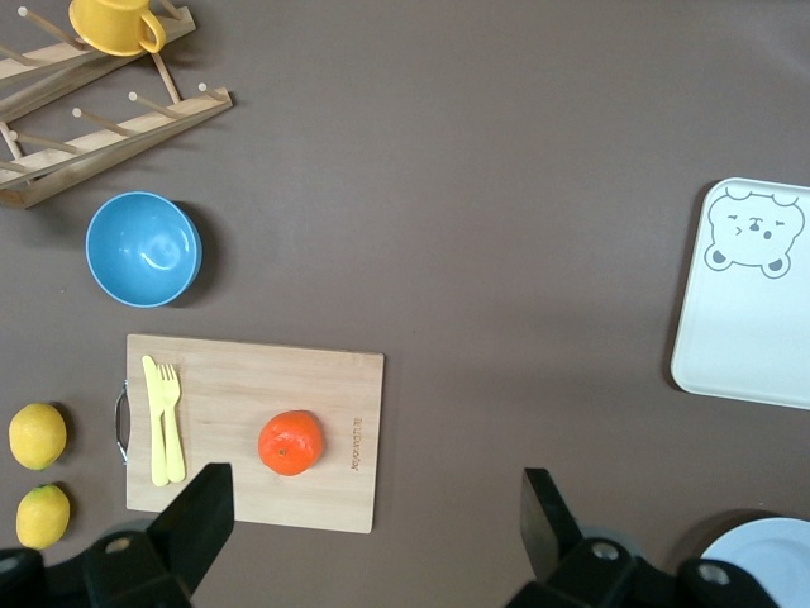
> What's the straight distance from the plate at (768,547) over to the orange at (291,440)?
A. 42 cm
B. 62 cm
B.
> Can the hand, opened 80 cm, get around the wooden cutting board at (237,385)?
A. No
B. Yes
B.
> What's the range from the camera to the plate at (768,547)?
A. 62 cm
B. 114 cm
A.
> If I'm looking through this camera, how far away is the orange at (291,440)?
A. 58 cm
B. 123 cm
C. 27 cm
D. 261 cm
A.
> Looking at the picture, what's the actual width of the orange at (291,440)?
A. 8 cm
B. 4 cm
A.
